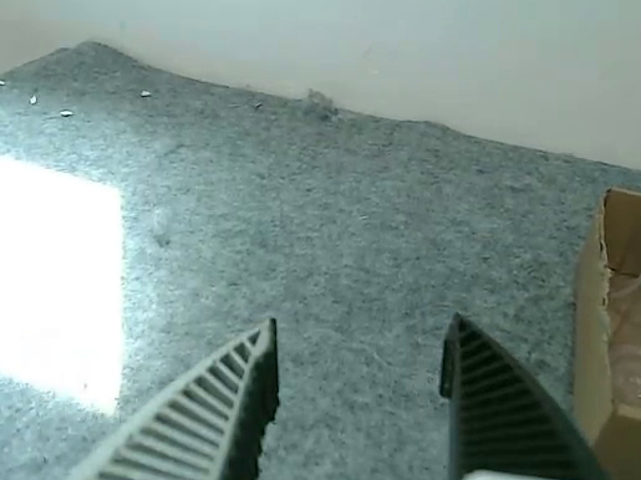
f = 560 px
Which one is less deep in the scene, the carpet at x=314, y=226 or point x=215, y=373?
point x=215, y=373
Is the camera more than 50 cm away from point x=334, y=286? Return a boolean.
False
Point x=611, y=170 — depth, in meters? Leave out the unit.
0.438
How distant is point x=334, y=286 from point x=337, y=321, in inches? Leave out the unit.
1.1
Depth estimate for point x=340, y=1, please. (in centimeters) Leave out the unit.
45.8
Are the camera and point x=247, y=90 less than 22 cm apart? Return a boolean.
False
